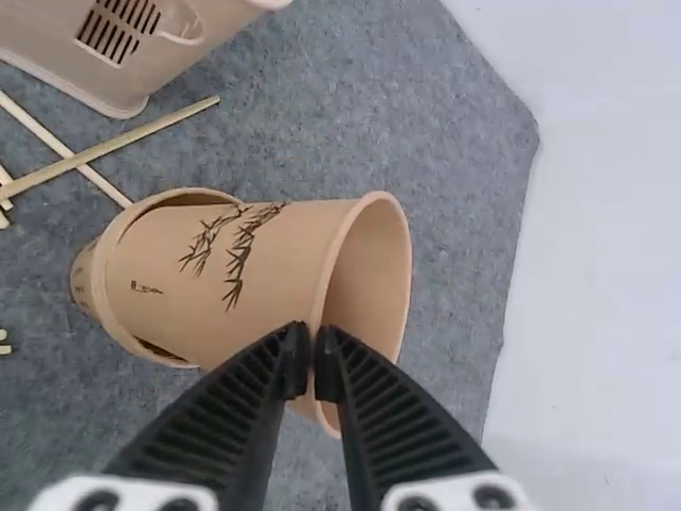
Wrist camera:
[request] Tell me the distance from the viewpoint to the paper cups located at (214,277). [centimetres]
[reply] 16.0
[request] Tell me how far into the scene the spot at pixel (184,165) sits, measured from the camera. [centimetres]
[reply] 30.9
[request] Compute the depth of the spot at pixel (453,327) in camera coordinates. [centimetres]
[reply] 50.0
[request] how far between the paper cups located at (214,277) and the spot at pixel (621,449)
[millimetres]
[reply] 433
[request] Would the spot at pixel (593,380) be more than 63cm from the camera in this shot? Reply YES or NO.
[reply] NO
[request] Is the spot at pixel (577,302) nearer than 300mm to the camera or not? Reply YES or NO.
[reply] NO
